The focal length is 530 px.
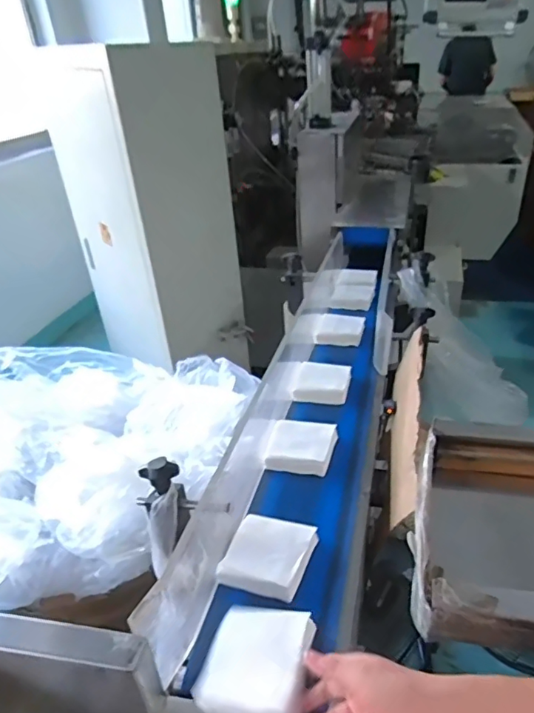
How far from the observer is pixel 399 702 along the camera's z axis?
1.170 feet

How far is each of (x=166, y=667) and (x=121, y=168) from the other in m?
1.447

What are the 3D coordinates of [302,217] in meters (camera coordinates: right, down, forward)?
(0.116, -0.415, 1.727)

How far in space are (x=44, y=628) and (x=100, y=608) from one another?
476 millimetres

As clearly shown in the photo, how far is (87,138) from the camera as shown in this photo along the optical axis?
5.713 feet

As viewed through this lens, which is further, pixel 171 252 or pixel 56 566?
pixel 171 252

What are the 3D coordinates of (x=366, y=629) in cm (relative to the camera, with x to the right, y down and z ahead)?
(21.5, 59.3, 105.4)

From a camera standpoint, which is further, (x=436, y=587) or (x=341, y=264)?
(x=341, y=264)

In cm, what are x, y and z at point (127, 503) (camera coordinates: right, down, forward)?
(-23.5, 25.1, 88.1)

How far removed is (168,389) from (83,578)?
46.9 cm

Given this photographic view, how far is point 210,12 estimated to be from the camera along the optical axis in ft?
8.175

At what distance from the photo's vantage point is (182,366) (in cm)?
124.7

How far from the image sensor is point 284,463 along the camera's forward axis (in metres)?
0.758

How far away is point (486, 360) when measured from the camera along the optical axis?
4.429ft

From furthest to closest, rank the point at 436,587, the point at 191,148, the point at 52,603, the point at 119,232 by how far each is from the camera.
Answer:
the point at 119,232
the point at 191,148
the point at 52,603
the point at 436,587

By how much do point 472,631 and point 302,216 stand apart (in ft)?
4.772

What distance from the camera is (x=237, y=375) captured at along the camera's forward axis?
4.078ft

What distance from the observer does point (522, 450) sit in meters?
0.656

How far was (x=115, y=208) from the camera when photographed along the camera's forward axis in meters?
1.825

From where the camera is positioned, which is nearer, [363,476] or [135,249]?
[363,476]

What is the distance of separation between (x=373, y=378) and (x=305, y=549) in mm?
472

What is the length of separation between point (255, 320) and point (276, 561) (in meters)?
1.475

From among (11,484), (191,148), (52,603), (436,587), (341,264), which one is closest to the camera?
(436,587)
